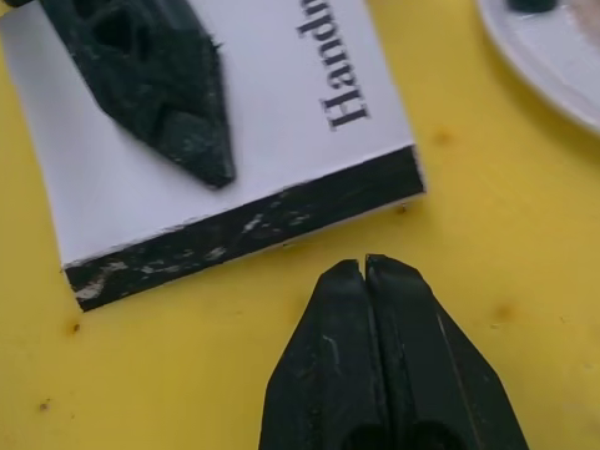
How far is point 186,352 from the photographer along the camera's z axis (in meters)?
0.108

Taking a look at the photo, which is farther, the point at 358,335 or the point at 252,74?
the point at 252,74

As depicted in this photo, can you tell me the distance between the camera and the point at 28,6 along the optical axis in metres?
0.118

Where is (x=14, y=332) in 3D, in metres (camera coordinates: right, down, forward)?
(-0.066, 0.025, 0.114)

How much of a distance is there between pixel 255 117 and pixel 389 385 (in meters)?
0.067

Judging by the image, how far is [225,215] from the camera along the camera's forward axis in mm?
108

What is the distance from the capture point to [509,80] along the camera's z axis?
13.4 cm

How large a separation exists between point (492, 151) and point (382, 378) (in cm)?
8.1

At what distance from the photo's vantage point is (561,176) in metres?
0.120

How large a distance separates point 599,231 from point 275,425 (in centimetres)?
9.4

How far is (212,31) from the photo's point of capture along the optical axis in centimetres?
11.0

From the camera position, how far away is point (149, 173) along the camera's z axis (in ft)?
0.361

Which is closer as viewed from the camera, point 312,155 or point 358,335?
point 358,335

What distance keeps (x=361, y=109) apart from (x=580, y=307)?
0.066m

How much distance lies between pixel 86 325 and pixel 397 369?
3.07 inches

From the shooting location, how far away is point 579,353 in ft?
0.332

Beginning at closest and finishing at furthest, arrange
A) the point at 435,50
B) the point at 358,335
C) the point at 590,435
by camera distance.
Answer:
1. the point at 358,335
2. the point at 590,435
3. the point at 435,50

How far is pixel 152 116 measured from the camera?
103 mm

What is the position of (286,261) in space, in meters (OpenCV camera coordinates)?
(-0.003, 0.009, 0.115)

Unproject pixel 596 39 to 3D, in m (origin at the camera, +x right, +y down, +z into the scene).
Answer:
(0.077, -0.048, 0.120)

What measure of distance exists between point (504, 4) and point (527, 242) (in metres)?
0.069

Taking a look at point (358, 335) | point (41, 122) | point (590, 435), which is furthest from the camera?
point (41, 122)

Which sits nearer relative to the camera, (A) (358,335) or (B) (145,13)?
(A) (358,335)
